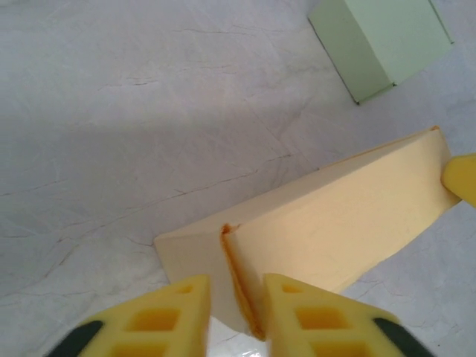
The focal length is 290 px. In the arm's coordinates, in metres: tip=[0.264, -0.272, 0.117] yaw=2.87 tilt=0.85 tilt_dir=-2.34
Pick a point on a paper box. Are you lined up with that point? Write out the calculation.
Paper box: at (349, 216)
Going straight down, the gripper lands at: (234, 289)
Gap right in the image ≈ 0.050 m
Gap up in the image ≈ 0.026 m
Image right, in the arm's axes = (cos(yaw), sin(yaw)) = (cos(2.87), sin(2.87)) = (-0.963, 0.268)
Image up, in the arm's axes = (-sin(yaw), cos(yaw)) = (-0.268, -0.963)
Move = gap right * image right + gap up * image up = 0.050 * (-0.963, 0.268) + 0.026 * (-0.268, -0.963) = (-0.055, -0.012) m
New position = tip + move = (0.264, -0.272) + (-0.055, -0.012) = (0.209, -0.284) m
Distance to move = sqrt((-0.055)^2 + (-0.012)^2) = 0.056 m
Lined up (within 0.02 m)? 0.056 >= 0.02, so no
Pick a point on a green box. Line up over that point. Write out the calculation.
Green box: at (379, 44)
Going straight down, the gripper lands at: (234, 289)
Gap right in the image ≈ 0.176 m
Gap up in the image ≈ 0.195 m
Image right, in the arm's axes = (cos(yaw), sin(yaw)) = (cos(2.87), sin(2.87)) = (-0.963, 0.268)
Image up, in the arm's axes = (-sin(yaw), cos(yaw)) = (-0.268, -0.963)
Move = gap right * image right + gap up * image up = 0.176 * (-0.963, 0.268) + 0.195 * (-0.268, -0.963) = (-0.222, -0.141) m
New position = tip + move = (0.264, -0.272) + (-0.222, -0.141) = (0.042, -0.413) m
Distance to move = sqrt((-0.222)^2 + (-0.141)^2) = 0.263 m
Lined up already (within 0.02 m)? 0.263 >= 0.02, so no
